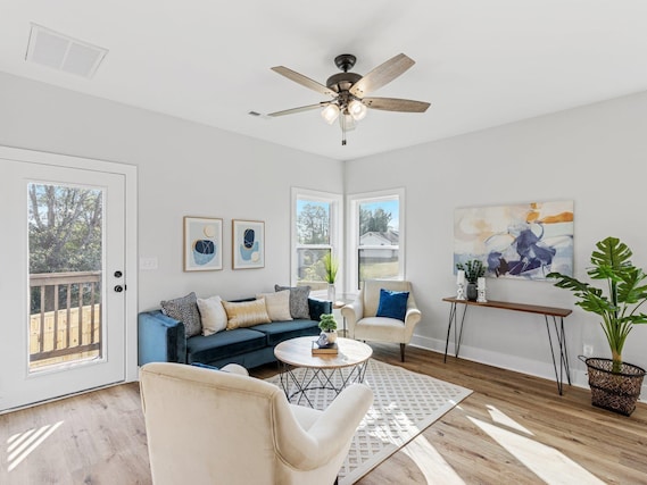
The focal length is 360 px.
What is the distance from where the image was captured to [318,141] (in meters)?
4.55

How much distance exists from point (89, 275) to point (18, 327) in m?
0.62

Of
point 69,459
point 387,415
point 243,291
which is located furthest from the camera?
point 243,291

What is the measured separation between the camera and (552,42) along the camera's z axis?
7.74 feet

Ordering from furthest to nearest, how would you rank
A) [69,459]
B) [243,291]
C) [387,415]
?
[243,291]
[387,415]
[69,459]

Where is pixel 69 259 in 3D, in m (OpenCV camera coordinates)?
(-2.20, 0.15, 3.08)

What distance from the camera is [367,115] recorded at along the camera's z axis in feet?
11.9

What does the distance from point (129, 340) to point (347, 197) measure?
3.52m

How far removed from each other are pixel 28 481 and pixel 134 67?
9.04 feet

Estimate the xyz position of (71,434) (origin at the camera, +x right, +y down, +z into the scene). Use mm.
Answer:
(-1770, 1347, 2482)

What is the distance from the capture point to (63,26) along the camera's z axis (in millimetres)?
2163

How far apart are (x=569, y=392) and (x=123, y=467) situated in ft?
11.9

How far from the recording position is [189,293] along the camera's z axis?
12.5 feet

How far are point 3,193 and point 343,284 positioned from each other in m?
4.14

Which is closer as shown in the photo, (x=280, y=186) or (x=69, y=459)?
(x=69, y=459)

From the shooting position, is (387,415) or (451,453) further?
(387,415)

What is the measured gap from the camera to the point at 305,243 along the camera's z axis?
5.18 metres

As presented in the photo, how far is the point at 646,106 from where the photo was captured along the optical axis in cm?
311

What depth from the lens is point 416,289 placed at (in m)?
4.70

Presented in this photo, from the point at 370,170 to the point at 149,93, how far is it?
10.1 ft

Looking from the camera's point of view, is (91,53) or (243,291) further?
(243,291)

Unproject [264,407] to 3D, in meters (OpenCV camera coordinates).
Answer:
(-0.20, 0.56, 1.21)

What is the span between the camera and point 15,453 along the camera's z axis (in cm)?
225
